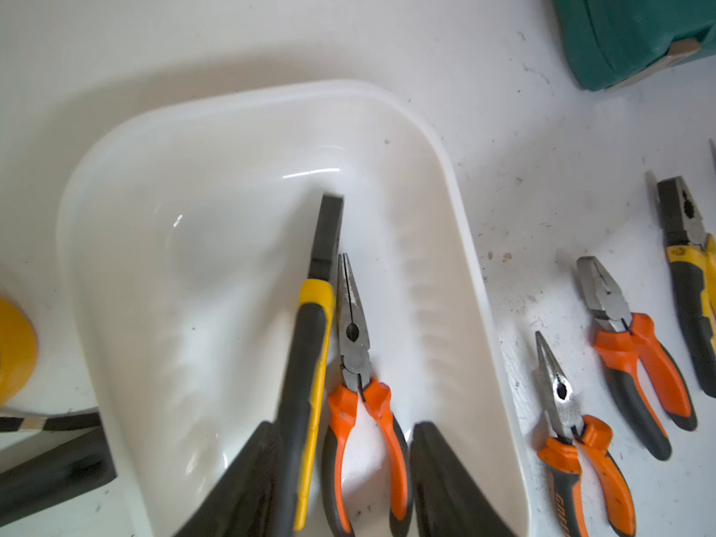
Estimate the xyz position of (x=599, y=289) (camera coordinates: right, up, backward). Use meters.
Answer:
(0.175, -0.014, -0.224)

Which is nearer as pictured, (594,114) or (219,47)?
(219,47)

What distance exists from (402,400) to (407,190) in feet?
0.427

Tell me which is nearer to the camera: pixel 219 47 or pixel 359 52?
pixel 219 47

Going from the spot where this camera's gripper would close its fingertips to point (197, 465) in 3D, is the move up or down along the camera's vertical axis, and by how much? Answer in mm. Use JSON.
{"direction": "down", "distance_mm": 56}

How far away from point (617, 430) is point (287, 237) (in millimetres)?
292

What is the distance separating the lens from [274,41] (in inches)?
7.36

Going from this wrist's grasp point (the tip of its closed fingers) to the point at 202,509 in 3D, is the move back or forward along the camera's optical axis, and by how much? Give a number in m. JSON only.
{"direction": "back", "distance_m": 0.035}

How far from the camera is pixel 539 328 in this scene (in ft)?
0.756

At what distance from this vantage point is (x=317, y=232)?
0.546ft

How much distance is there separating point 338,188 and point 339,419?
13.2cm

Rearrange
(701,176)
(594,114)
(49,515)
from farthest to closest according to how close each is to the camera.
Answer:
(701,176) → (594,114) → (49,515)

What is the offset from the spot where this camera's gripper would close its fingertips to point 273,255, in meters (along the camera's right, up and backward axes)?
(-0.049, 0.057, -0.086)

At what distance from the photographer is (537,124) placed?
0.236 metres

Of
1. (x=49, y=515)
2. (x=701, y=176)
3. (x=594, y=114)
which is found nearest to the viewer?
(x=49, y=515)

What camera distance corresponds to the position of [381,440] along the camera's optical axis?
197mm

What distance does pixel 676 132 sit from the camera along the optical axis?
271mm

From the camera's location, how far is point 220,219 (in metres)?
0.176

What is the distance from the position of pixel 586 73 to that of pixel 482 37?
0.281 feet

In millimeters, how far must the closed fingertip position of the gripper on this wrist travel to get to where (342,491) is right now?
125

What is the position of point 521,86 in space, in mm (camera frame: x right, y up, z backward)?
(125, 131, -233)

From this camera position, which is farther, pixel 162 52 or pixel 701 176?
pixel 701 176

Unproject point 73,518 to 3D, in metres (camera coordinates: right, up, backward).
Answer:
(-0.150, -0.124, -0.154)

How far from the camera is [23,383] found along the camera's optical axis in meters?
0.147

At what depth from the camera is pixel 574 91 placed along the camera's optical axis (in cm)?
24.5

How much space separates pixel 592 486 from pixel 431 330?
18.2 centimetres

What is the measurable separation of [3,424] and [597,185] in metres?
0.407
